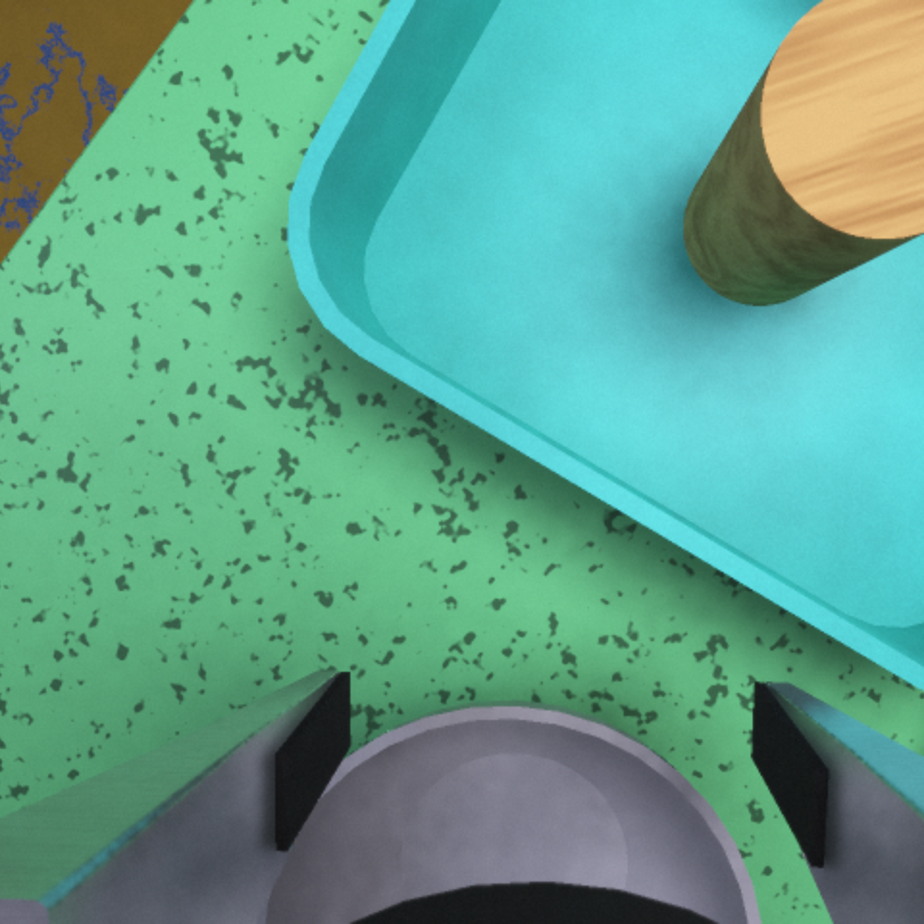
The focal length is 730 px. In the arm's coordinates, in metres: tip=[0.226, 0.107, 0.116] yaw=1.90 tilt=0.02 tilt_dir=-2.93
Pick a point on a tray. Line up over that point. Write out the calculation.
Tray: at (817, 414)
Going straight down, the gripper lands at: (551, 632)
Error right in the picture ≈ 0.071 m
Error up in the picture ≈ 0.063 m
Picture right, in the arm's axes = (cos(yaw), sin(yaw)) = (cos(1.90), sin(1.90)) = (-0.323, 0.946)
Picture up, in the arm's axes = (-sin(yaw), cos(yaw)) = (-0.946, -0.323)
Move = error right × picture right + error up × picture up = 0.071 × (-0.323, 0.946) + 0.063 × (-0.946, -0.323) = (-0.083, 0.047) m
Target = tip + move = (0.226, 0.107) + (-0.083, 0.047) = (0.143, 0.154) m
Distance to move = √((-0.083)² + 0.047²) = 0.095 m
Lined up to begin with (within 0.02 m)? 0.095 ≥ 0.02, so no
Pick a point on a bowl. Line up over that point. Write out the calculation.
Bowl: at (507, 819)
Going straight down, the gripper lands at: (551, 632)
Error right in the picture ≈ -0.011 m
Error up in the picture ≈ -0.052 m
Picture right, in the arm's axes = (cos(yaw), sin(yaw)) = (cos(1.90), sin(1.90)) = (-0.323, 0.946)
Picture up, in the arm's axes = (-sin(yaw), cos(yaw)) = (-0.946, -0.323)
Move = error right × picture right + error up × picture up = -0.011 × (-0.323, 0.946) + (-0.052) × (-0.946, -0.323) = (0.053, 0.006) m
Target = tip + move = (0.226, 0.107) + (0.053, 0.006) = (0.279, 0.113) m
Distance to move = √(0.053² + 0.006²) = 0.053 m
Lined up to begin with (within 0.02 m)? 0.053 ≥ 0.02, so no
